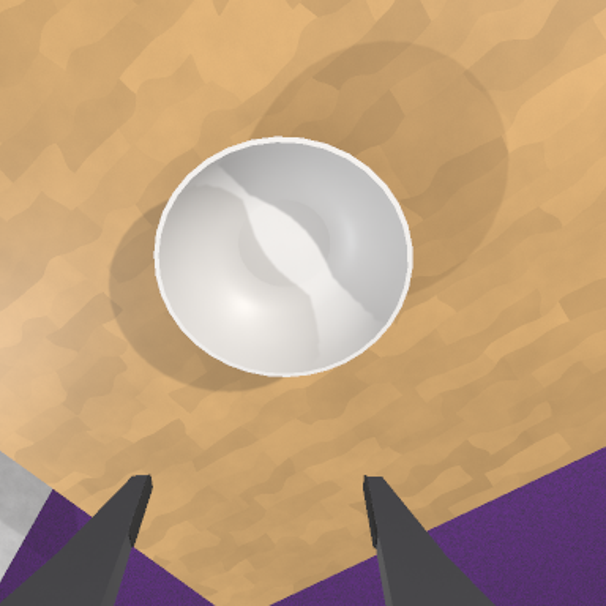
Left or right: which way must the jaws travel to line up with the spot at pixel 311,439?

right

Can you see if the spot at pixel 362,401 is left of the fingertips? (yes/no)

No

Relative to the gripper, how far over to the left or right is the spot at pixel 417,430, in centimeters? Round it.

12 right

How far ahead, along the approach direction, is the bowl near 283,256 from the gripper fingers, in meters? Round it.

0.22

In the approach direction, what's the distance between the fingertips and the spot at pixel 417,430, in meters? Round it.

0.22

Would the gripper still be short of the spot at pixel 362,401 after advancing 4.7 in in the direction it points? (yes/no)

Yes

